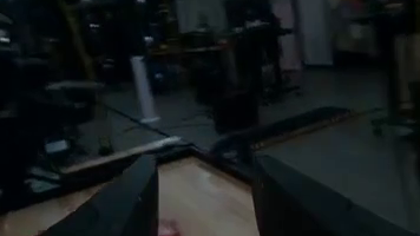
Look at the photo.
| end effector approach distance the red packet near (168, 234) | 328mm. |
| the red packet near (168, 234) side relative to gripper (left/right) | Left. |
